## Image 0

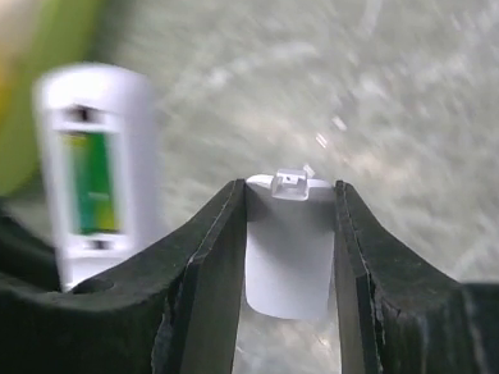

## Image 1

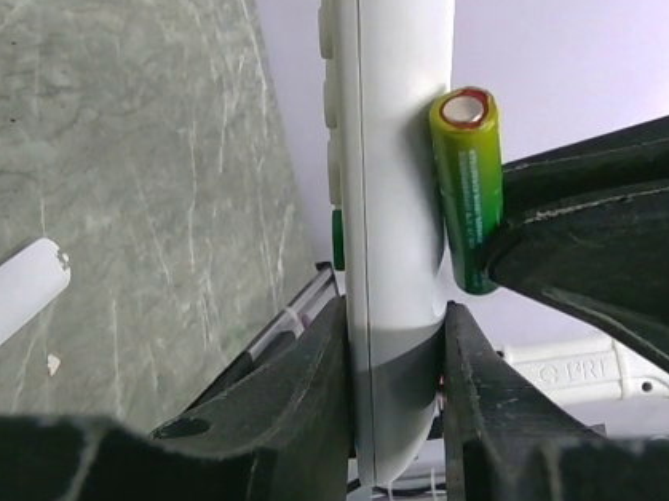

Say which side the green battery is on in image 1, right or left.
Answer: right
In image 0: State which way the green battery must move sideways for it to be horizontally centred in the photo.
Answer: right
